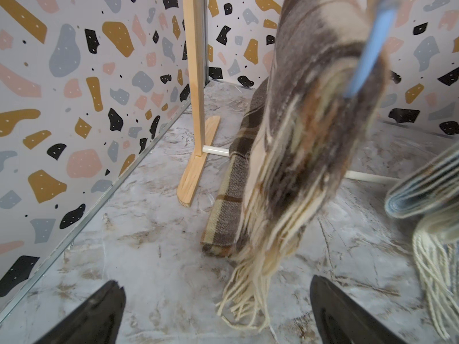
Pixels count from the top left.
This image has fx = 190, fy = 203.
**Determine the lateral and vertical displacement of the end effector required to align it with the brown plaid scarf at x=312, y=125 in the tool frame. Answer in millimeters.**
40 millimeters to the right, 70 millimeters up

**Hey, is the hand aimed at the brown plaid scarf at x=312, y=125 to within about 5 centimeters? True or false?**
False

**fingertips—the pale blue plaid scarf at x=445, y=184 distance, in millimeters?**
289 millimeters

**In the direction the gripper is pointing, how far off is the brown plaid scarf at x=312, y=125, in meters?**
0.019 meters

